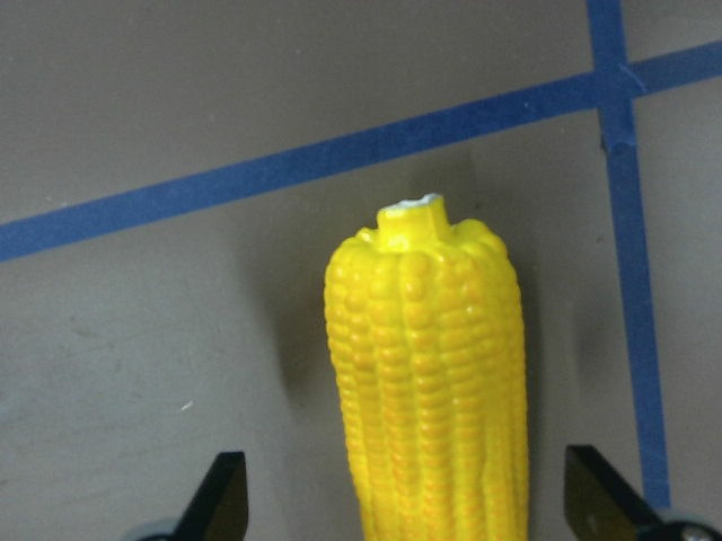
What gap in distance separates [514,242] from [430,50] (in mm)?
62

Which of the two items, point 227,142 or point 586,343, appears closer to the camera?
point 227,142

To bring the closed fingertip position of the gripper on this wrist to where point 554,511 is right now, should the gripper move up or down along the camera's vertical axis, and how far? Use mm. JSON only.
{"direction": "down", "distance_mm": 29}

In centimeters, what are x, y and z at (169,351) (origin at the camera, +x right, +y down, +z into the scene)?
(-5.9, 2.4, 16.1)

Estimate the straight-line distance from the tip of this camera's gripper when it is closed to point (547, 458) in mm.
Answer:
58

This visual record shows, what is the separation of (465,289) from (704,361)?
0.114m

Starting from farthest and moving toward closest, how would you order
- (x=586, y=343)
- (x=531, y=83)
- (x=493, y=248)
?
(x=586, y=343) > (x=531, y=83) > (x=493, y=248)

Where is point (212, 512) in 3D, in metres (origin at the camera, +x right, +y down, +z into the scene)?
(-0.033, 0.053, 0.114)

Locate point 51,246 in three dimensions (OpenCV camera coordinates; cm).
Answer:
(-8.9, -0.7, 14.9)

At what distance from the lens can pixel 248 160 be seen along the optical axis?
0.149m

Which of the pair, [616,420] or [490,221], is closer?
[490,221]

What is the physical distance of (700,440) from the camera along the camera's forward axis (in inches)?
7.40

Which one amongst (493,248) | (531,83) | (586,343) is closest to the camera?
(493,248)

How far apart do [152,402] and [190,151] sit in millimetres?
79

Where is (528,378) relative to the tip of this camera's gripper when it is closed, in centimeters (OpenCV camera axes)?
(4.3, -2.2, 1.4)

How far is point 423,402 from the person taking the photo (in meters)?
0.123

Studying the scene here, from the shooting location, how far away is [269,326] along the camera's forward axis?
16.2cm

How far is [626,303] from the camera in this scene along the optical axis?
0.171 metres

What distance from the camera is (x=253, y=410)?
16.8 centimetres

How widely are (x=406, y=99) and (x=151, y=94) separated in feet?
0.230

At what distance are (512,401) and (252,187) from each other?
0.092 metres

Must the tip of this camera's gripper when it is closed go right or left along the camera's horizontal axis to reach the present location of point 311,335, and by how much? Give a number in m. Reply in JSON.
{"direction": "left", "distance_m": 0.028}

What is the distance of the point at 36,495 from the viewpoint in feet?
0.555

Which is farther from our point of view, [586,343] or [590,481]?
[586,343]

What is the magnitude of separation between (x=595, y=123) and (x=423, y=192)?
5.5cm

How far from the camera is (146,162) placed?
0.146 meters

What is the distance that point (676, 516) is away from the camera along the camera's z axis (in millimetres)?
196
